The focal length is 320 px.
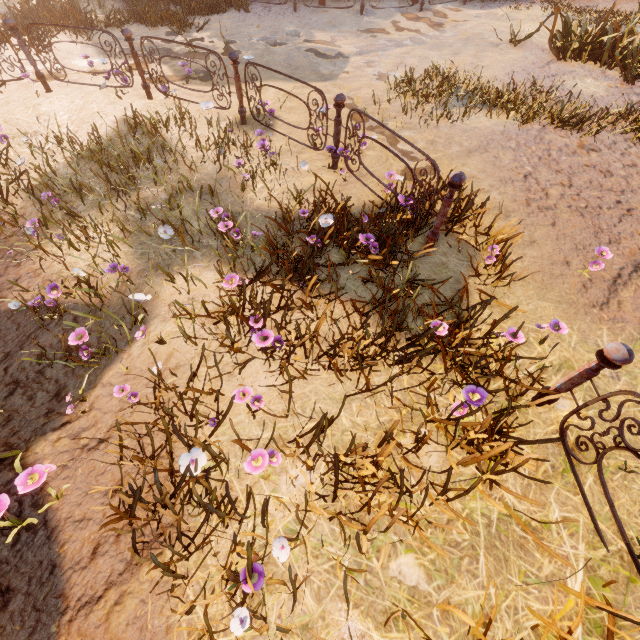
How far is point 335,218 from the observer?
3.56 m

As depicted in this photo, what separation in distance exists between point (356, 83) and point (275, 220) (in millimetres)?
5041

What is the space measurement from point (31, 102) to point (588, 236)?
920 centimetres

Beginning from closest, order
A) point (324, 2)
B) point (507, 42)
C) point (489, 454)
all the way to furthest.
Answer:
point (489, 454) → point (507, 42) → point (324, 2)

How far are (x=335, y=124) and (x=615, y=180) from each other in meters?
4.28

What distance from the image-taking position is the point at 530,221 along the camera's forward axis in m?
4.22

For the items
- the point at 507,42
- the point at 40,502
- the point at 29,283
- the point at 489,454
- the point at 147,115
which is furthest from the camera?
the point at 507,42

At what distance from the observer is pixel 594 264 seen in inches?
135

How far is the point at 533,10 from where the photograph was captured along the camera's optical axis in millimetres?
9727

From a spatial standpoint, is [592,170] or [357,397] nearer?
[357,397]

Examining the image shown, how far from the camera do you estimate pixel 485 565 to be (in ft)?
6.37

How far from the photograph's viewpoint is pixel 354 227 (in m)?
3.69

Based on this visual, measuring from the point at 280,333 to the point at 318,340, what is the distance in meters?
0.47

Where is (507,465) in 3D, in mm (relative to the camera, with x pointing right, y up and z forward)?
(1295, -1005, 2211)

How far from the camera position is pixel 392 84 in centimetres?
660

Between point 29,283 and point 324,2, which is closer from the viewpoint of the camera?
point 29,283

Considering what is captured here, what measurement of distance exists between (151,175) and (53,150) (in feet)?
6.91

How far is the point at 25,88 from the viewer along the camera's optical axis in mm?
6098

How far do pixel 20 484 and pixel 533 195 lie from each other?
246 inches

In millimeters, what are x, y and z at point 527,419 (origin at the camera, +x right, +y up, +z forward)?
(1731, -830, 2670)

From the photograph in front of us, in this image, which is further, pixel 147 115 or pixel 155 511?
pixel 147 115

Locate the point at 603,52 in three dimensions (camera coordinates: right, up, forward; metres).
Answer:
(6.55, 6.18, 7.40)

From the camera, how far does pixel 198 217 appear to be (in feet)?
13.5
